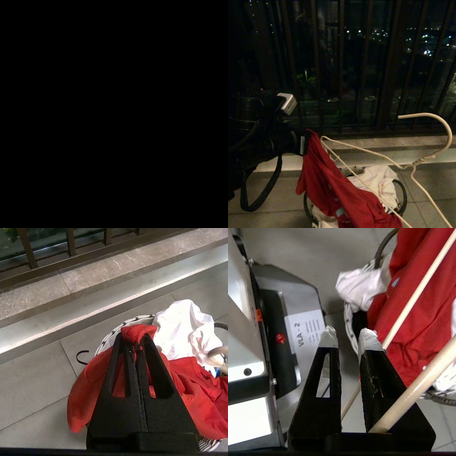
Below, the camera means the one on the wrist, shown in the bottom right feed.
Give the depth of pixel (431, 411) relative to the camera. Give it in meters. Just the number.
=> 0.796
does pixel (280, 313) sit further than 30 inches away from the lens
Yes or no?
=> no
